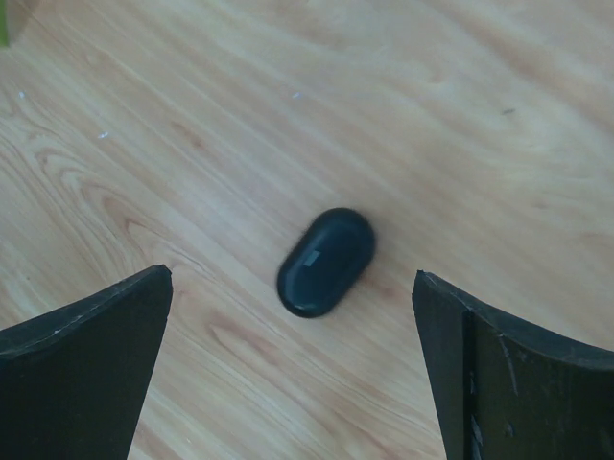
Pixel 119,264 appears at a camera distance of 0.263 metres.
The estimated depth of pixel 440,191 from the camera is 0.230 metres.
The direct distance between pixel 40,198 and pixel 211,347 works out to 0.149 metres.
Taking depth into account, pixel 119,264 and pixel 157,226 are 0.037 metres apart.
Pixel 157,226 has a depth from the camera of 0.257 metres.
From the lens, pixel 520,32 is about 0.218 metres away.
